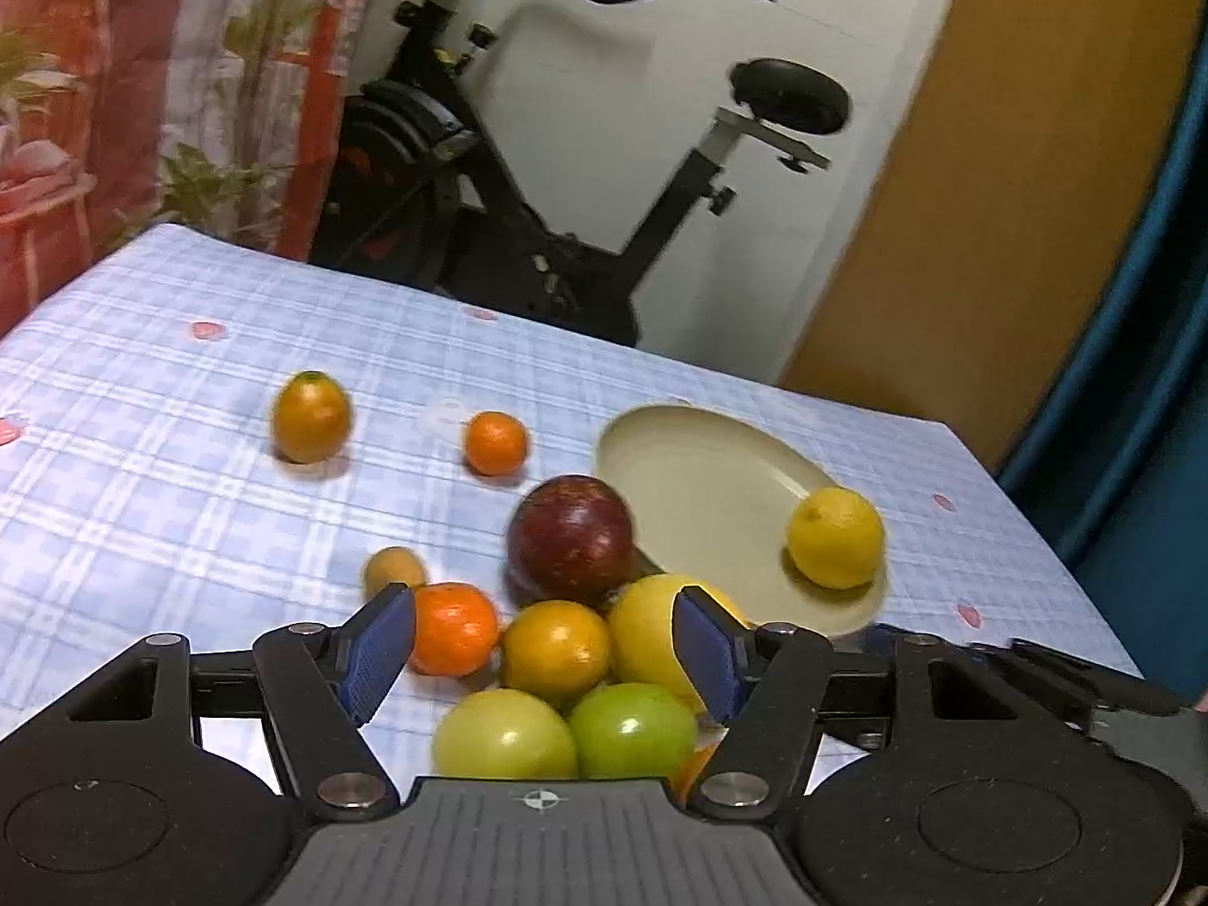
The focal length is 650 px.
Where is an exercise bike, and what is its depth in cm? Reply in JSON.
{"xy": [397, 222], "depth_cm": 118.6}
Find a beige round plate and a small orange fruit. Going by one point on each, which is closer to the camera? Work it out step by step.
Beige round plate: pixel (711, 489), depth: about 40.1 cm
Small orange fruit: pixel (455, 618), depth: about 22.6 cm
Compare the depths: 22.6 < 40.1
Answer: small orange fruit
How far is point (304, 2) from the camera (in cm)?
79.7
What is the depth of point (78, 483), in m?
0.249
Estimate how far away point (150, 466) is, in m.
0.275
